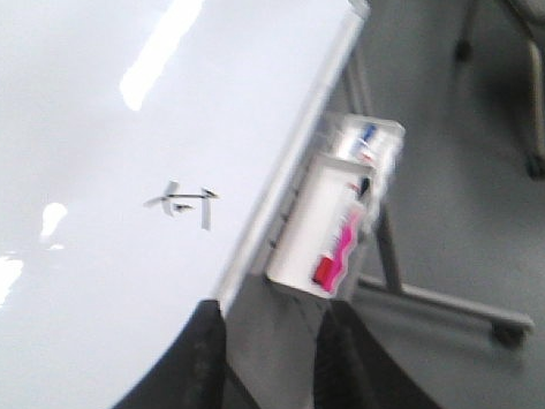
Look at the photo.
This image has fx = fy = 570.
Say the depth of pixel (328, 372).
Relative to the camera, pixel (328, 372) sits at a depth of 0.106 m.
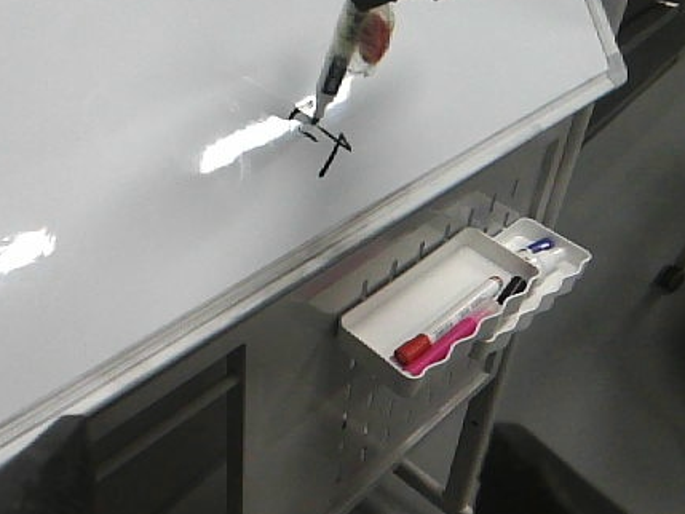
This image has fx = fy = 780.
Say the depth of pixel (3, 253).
Relative to the camera, pixel (3, 253) sits at a depth of 0.377 m.
